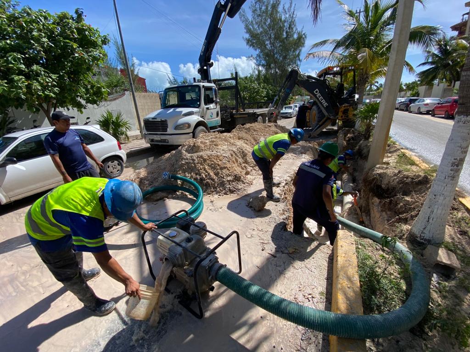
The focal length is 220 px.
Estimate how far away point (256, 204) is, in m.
4.051
